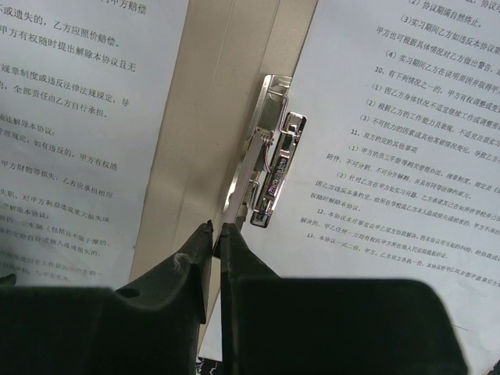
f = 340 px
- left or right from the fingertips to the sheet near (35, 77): left
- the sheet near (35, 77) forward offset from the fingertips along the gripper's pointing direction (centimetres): 7
